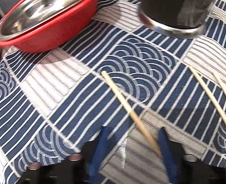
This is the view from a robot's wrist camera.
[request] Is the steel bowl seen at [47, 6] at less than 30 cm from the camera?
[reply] Yes.
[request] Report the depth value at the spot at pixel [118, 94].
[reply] 14.3 cm.
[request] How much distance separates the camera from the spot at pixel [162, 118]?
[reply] 12.7 cm.
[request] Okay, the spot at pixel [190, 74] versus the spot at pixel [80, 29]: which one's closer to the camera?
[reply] The spot at pixel [190, 74].
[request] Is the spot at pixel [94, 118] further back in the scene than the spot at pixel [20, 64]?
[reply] No.
